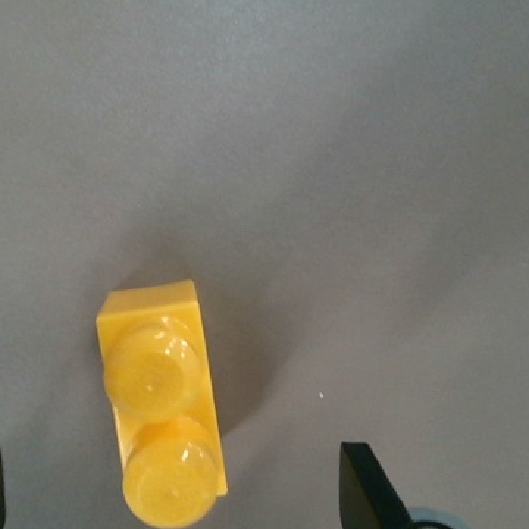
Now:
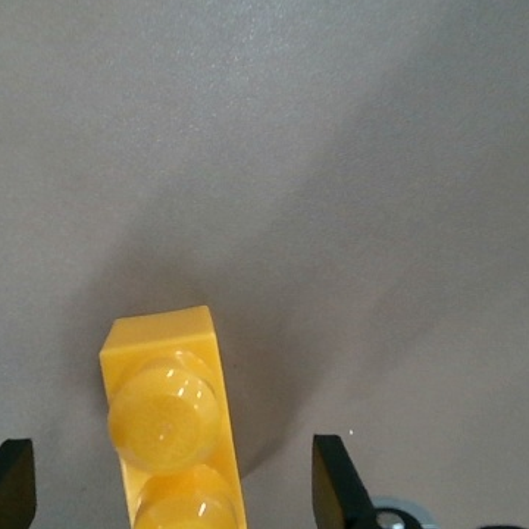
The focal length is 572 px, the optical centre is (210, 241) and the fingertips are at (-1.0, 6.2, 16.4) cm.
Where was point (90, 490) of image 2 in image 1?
[86, 445]
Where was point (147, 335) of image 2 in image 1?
[138, 304]
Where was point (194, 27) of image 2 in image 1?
[183, 27]
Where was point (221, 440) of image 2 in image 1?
[202, 394]
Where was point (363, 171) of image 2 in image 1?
[335, 160]
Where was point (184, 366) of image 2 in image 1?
[170, 330]
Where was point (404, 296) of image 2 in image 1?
[372, 273]
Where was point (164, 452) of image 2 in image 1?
[153, 401]
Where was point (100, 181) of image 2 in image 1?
[96, 167]
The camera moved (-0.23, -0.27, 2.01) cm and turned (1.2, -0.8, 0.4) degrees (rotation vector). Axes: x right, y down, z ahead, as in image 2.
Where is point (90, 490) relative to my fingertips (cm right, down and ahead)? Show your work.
In image 1: (86, 445)
Lens distortion: small
Corrected for the turn = (86, 445) rotated by (-1.2, 0.8, -0.4) degrees = (95, 459)
Shift in y = 459 - 490 = -31 px
Pixels from centre = 459 - 241 = 218 px
Depth = (focal length * move down - pixels from centre * move ahead) / shift = (572 * (-0.27) - 218 * 2.01) / (-31) = (-154.44 - 438.18) / (-31) = -592.62 / (-31) = 19.1 cm
Right of the camera = (x - centre x) * depth / focal length = (90 - 210) * 19.1 / 572 = -4.0 cm
Down from the camera = (y - centre y) * depth / focal length = (490 - 241) * 19.1 / 572 = 8.3 cm
Offset = (right, down, depth) - fingertips = (-4.0, 8.3, 19.1) - (-1.0, 6.2, 16.4) = (-3.0, 2.1, 2.7) cm
Is that point where the fingertips would close? no
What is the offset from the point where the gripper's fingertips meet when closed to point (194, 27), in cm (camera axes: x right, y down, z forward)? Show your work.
In image 1: (183, 27)
Lens distortion: small
Corrected for the turn = (183, 27) rotated by (-1.2, 0.8, -0.4) degrees = (190, 41)
Shift in y = 41 - 27 = 14 px
Pixels from centre = 41 - 241 = -200 px
Depth = (focal length * move down - pixels from centre * move ahead) / shift = (572 * (-0.27) - (-200) * 2.01) / 14 = (-154.44 - (-402)) / 14 = 247.56 / 14 = 17.7 cm
Right of the camera = (x - centre x) * depth / focal length = (194 - 210) * 17.7 / 572 = -0.5 cm
Down from the camera = (y - centre y) * depth / focal length = (27 - 241) * 17.7 / 572 = -6.6 cm
Offset = (right, down, depth) - fingertips = (-0.5, -6.6, 17.7) - (-1.0, 6.2, 16.4) = (0.5, -12.8, 1.3) cm
Is that point where the fingertips would close? no
